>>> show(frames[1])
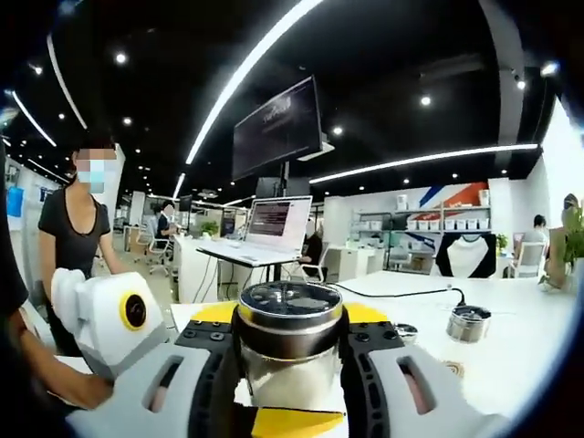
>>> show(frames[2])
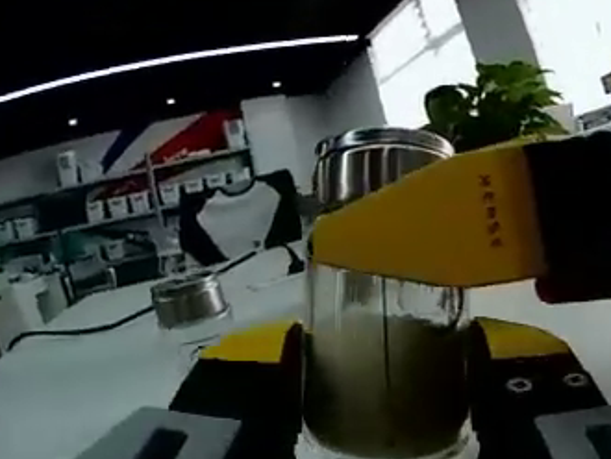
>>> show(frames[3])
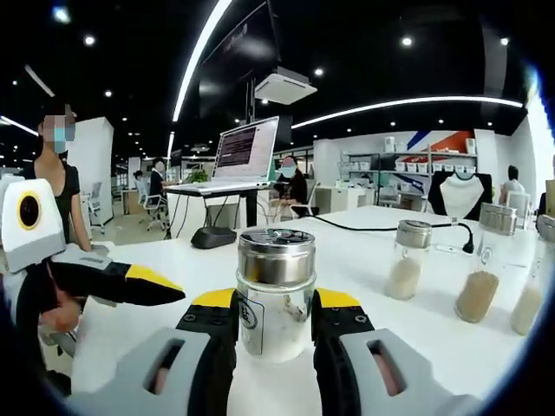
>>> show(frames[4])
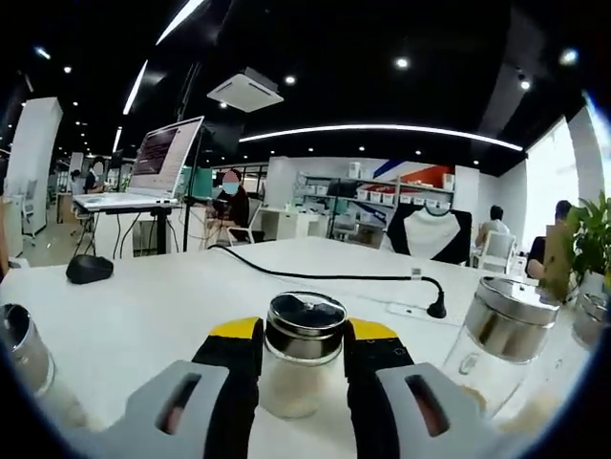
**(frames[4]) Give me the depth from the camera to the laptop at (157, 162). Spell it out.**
forty-six centimetres

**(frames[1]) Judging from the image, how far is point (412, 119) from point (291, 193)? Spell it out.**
two hundred fifty-four centimetres

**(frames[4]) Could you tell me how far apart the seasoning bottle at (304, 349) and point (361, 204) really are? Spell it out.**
five hundred fifteen centimetres

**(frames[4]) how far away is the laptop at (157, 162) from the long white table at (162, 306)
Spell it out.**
forty-seven centimetres

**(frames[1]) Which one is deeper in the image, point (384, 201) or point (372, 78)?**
point (384, 201)

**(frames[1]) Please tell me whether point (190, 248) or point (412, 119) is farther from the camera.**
point (412, 119)

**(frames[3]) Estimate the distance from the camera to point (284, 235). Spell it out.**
ten centimetres

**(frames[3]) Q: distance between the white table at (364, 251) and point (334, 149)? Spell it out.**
five hundred forty-three centimetres

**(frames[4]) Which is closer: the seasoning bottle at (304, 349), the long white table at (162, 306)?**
the seasoning bottle

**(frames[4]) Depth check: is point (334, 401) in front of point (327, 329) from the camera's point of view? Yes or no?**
no

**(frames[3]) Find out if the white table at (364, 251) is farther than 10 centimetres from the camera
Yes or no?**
yes

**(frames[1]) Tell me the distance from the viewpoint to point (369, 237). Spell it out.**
five hundred four centimetres

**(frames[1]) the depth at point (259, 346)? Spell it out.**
eight centimetres

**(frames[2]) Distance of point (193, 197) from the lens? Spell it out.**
one hundred forty centimetres

